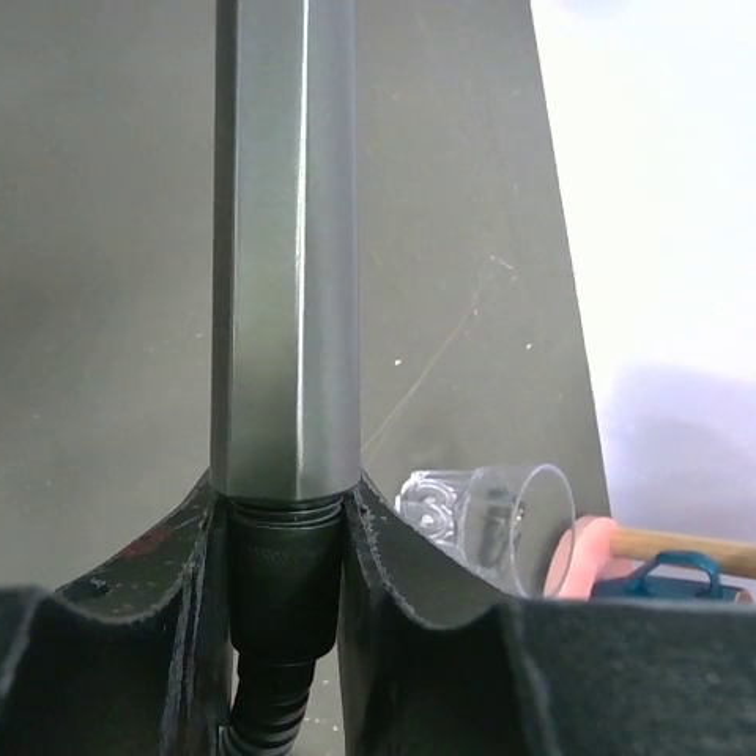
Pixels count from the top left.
Question: Please find the distance between the handle at (284,237) and the gripper's fingertips. Use centimetres. Roughly is fine. Say it as you would aloud.
Answer: Six centimetres.

